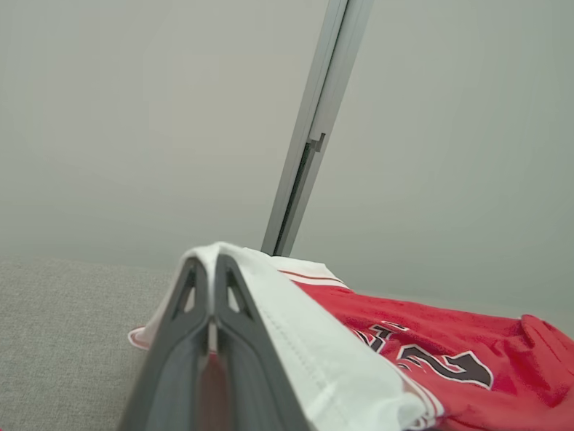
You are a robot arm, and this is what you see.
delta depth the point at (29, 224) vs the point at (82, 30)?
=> by 8.3 cm
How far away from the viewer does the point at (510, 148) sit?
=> About 77.9 cm.
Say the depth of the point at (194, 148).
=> Depth: 62.4 cm.
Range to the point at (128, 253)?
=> It's about 66.6 cm away.
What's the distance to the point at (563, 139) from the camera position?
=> Depth: 79.8 cm.
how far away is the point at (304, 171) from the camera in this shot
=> It's 71.0 cm away.
